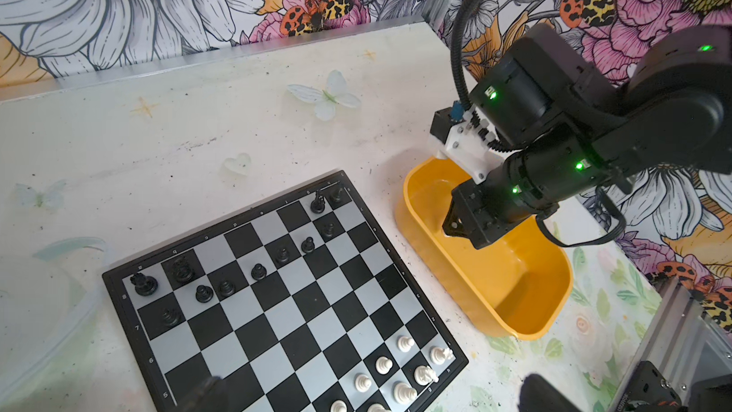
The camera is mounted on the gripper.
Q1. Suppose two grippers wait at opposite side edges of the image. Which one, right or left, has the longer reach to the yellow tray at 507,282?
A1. Left

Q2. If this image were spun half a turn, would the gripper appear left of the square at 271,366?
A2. Yes

